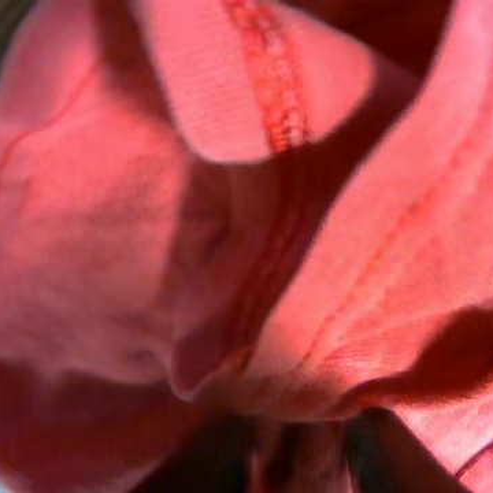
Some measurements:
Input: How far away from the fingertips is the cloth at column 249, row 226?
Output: About 4.1 centimeters straight-line.
